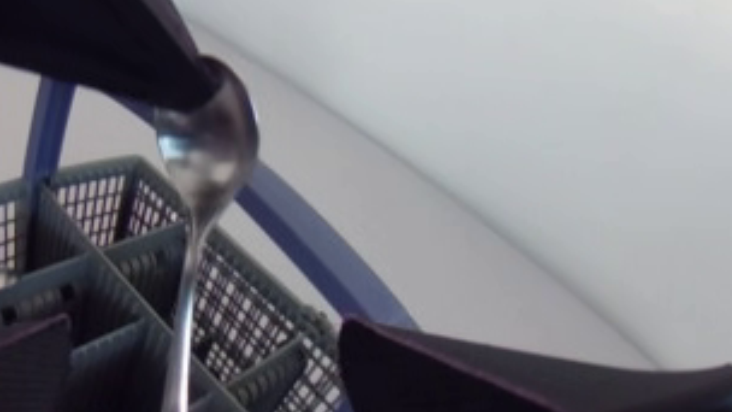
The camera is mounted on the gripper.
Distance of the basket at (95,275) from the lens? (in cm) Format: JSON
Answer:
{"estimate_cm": 25.1}
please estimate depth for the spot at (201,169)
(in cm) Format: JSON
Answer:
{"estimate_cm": 12.7}
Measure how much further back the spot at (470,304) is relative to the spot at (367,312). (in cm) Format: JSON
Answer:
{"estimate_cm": 40.6}
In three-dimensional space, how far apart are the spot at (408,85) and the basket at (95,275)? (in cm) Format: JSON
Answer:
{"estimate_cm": 57.3}
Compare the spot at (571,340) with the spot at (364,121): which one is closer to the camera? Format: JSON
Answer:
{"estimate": "spot at (571,340)"}
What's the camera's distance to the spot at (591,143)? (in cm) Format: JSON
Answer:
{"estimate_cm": 64.6}
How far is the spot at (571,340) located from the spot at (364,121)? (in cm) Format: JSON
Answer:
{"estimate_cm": 42.2}
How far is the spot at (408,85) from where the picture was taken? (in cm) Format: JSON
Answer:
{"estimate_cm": 75.0}
